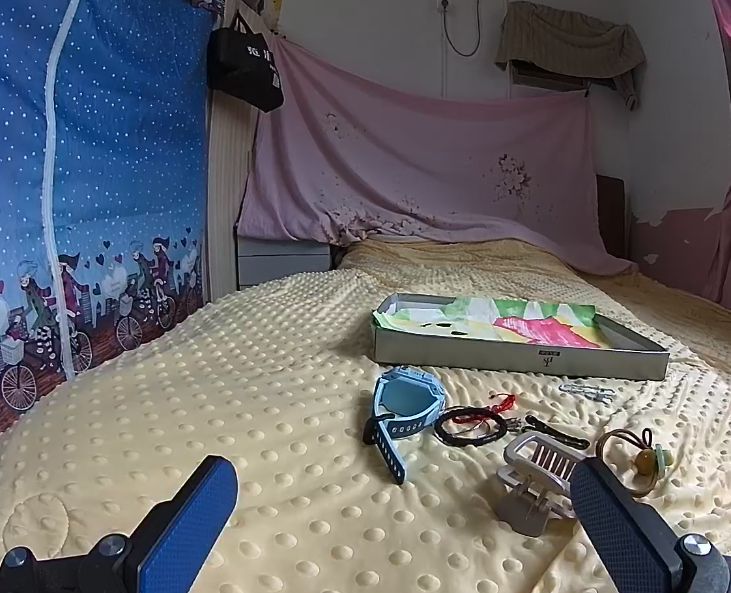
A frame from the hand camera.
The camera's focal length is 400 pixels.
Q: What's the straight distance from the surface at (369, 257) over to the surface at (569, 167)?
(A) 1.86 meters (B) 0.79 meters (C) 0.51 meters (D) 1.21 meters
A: D
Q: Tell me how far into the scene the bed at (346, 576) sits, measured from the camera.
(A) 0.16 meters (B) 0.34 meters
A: A
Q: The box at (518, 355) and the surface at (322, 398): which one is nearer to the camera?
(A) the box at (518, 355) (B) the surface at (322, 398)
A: B
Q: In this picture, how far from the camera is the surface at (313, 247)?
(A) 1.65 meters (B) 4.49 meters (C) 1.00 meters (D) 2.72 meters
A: A
